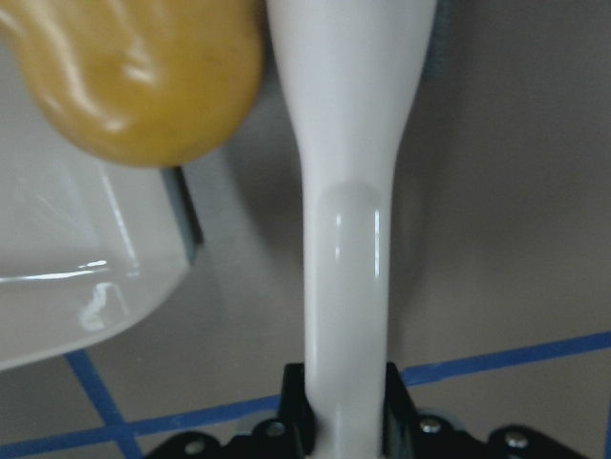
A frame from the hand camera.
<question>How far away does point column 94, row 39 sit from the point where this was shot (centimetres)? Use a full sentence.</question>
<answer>From the lens, point column 94, row 39 is about 10 cm away.</answer>
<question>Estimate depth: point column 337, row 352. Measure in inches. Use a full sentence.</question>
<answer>Along the camera's viewing axis, point column 337, row 352 is 5 in out.</answer>
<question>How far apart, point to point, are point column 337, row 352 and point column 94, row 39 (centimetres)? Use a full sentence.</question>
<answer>A string stretched from point column 337, row 352 to point column 94, row 39 would measure 10 cm.</answer>
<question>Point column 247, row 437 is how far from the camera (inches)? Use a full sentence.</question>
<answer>Point column 247, row 437 appears at a camera distance of 4 in.</answer>
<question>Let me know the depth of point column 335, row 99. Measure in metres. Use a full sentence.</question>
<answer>In camera coordinates, point column 335, row 99 has a depth of 0.10 m.</answer>
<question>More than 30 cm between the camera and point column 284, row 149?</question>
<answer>no</answer>
